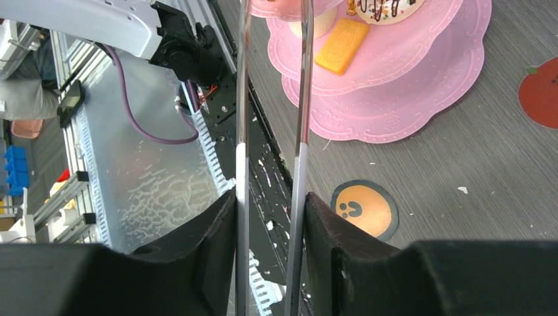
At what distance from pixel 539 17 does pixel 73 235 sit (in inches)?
37.12

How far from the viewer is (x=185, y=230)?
9.1 cm

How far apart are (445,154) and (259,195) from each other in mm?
267

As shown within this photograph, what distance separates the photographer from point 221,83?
0.516 metres

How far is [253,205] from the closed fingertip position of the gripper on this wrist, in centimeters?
31.8

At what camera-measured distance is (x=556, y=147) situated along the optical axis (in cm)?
28.7

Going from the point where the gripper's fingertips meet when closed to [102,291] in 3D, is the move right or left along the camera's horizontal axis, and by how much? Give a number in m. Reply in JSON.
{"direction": "left", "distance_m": 0.020}

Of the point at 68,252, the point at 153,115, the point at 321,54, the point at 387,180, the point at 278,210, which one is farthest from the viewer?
the point at 153,115

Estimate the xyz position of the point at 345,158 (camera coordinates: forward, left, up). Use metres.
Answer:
(0.397, -0.097, 0.004)

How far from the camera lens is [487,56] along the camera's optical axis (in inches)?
12.75

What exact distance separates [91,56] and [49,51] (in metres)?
0.523

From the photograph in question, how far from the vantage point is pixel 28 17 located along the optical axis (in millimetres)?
313

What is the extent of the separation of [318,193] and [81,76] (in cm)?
79.0

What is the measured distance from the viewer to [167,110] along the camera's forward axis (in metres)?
0.599

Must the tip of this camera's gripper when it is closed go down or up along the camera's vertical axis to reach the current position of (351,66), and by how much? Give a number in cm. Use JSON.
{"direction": "up", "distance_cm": 11.5}

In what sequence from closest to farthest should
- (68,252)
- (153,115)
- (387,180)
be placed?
(68,252)
(387,180)
(153,115)

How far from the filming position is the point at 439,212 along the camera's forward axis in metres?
0.332

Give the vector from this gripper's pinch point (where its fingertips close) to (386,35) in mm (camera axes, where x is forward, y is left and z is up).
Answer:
(128, -112, 141)

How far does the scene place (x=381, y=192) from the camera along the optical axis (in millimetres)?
367

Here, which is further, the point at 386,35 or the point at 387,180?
the point at 387,180

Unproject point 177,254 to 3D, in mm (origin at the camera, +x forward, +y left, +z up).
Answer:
(67, 23, -22)

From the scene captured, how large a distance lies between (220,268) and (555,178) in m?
0.356

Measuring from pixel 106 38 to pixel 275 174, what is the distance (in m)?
0.296

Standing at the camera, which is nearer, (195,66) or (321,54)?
(321,54)

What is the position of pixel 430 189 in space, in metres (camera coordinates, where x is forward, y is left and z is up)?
(0.340, -0.186, -0.033)

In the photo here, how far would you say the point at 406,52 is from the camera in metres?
0.265

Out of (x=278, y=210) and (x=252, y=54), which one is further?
(x=252, y=54)
